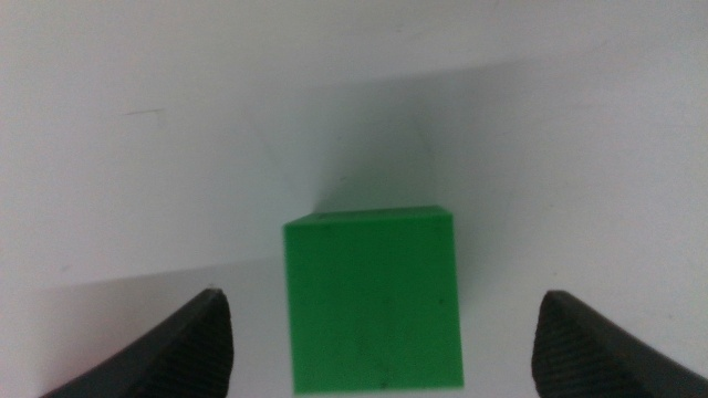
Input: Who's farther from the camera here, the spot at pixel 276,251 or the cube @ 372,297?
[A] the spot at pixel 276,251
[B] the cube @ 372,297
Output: [A] the spot at pixel 276,251
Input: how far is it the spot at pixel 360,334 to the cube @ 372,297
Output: 1.1 cm
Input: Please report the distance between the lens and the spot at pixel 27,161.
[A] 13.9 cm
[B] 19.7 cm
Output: [B] 19.7 cm
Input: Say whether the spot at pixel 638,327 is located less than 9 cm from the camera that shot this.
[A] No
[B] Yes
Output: [A] No
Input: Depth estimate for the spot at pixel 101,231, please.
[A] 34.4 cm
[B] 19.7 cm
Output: [B] 19.7 cm
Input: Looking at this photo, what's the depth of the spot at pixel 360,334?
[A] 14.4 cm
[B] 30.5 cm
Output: [A] 14.4 cm
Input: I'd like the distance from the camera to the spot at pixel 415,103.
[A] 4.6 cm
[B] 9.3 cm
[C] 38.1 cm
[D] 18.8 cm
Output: [D] 18.8 cm
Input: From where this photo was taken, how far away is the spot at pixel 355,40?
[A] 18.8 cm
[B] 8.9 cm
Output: [A] 18.8 cm
